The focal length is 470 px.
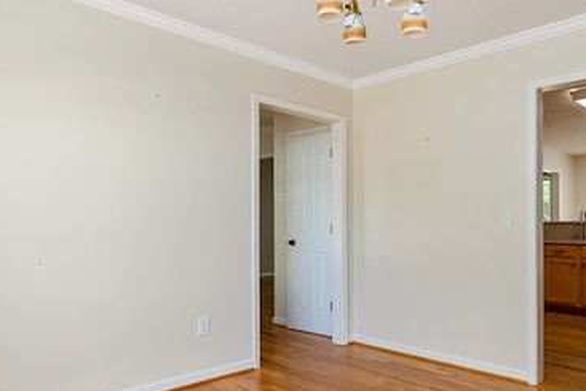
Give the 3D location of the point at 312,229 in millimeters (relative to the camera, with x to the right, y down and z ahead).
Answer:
(203, 339, 4621)

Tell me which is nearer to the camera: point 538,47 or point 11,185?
point 11,185

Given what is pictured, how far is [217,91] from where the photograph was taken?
3482 mm

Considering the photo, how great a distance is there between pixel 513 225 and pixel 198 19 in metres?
2.52

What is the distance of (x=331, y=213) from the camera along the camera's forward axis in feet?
14.4

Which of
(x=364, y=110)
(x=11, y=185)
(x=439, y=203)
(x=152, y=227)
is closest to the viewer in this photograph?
(x=11, y=185)

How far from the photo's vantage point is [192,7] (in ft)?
9.99

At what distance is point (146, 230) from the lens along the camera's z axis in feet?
10.0

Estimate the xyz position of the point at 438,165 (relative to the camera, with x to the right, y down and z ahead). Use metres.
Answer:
(1.17, -0.24, 3.72)

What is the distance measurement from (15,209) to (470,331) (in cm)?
302

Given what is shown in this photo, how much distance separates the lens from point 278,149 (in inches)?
200

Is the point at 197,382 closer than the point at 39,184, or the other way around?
the point at 39,184

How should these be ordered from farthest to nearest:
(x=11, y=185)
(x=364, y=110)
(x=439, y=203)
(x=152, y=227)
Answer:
(x=364, y=110)
(x=439, y=203)
(x=152, y=227)
(x=11, y=185)

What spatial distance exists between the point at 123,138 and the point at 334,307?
2335 millimetres

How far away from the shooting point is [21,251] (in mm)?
2623

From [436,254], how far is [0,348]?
2895mm

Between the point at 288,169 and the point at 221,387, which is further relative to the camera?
the point at 288,169

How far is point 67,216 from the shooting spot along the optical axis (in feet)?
9.13

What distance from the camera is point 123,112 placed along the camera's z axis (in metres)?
3.03

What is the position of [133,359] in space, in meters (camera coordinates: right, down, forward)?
(-0.98, 1.03, 2.96)

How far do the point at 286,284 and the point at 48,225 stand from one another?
2712 millimetres

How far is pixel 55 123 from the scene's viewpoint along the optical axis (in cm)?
279

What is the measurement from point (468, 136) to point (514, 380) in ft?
5.93
